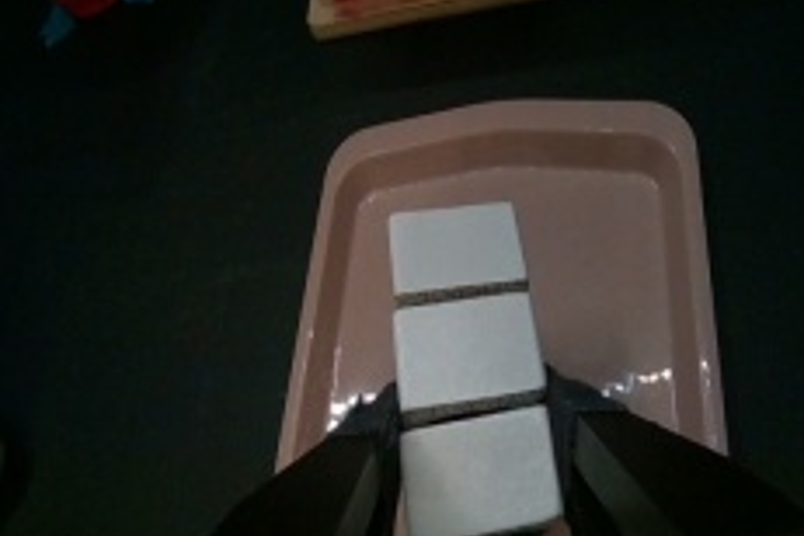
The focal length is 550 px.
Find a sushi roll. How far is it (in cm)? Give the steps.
Pixel: (475, 468)
Edge pixels: (405, 493), (555, 463)
Size in pixels = √((555 - 405)² + (493 - 463)²) = 153 px
Real size ≈ 3.4 cm
Depth = focal length × real size / size in pixels = 550 × 3.4 / 153 = 12.2 cm
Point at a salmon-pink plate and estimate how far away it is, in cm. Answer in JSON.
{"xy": [663, 276], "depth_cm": 19.9}
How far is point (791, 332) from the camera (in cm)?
18.4
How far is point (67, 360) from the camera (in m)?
0.239
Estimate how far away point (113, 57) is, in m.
0.301
